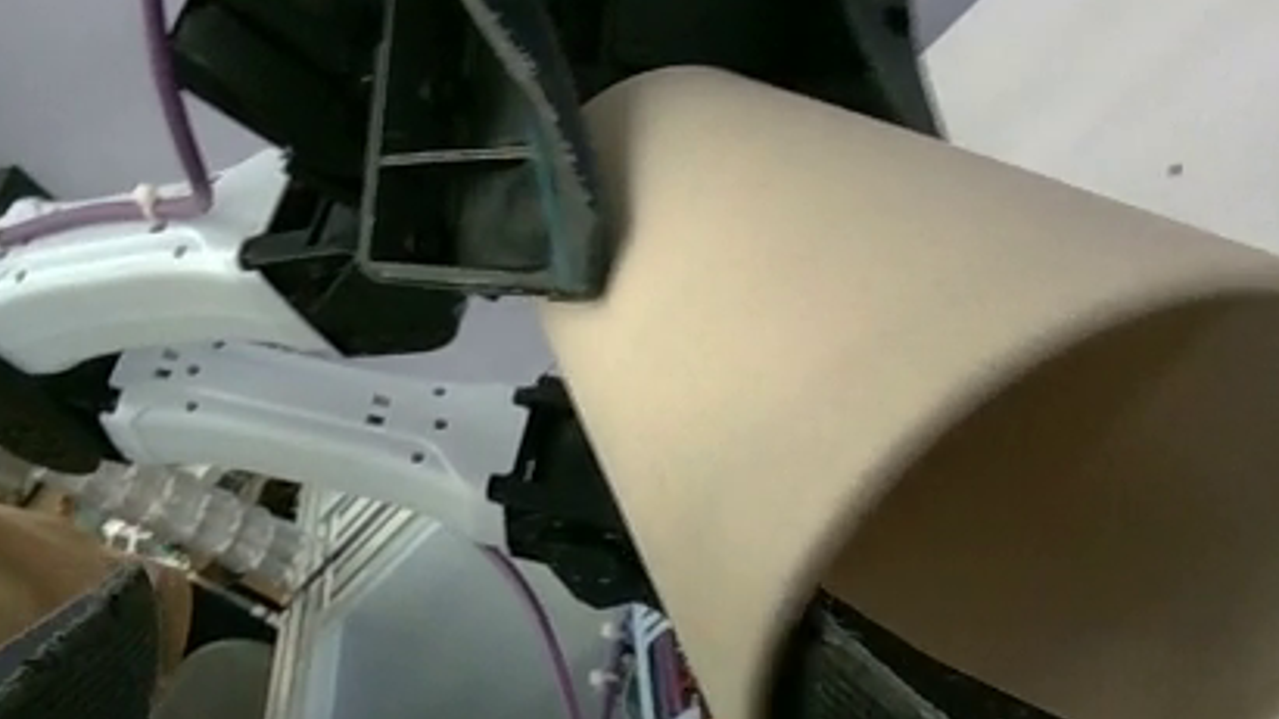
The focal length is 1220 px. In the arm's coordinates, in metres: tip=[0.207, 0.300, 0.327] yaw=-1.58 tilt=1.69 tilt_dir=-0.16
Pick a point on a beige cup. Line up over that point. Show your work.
Beige cup: at (1090, 443)
Going straight down, the gripper lands: below the picture
Offset right in the picture: about 0.056 m
Offset up in the picture: about 0.028 m
Picture right, in the arm's axes = (cos(yaw), sin(yaw)) = (cos(-1.58), sin(-1.58)) = (-0.009, -1.000)
Picture up, in the arm's axes = (-sin(yaw), cos(yaw)) = (1.000, -0.009)
Move = offset right * picture right + offset up * picture up = 0.056 * (-0.009, -1.000) + 0.028 * (1.000, -0.009) = (0.027, -0.056) m
Goal = tip + move = (0.207, 0.300) + (0.027, -0.056) = (0.234, 0.244) m
Length of the move = sqrt(0.027^2 + (-0.056)^2) = 0.062 m
Lined up to begin with (within 0.02 m)? 0.062 >= 0.02, so no
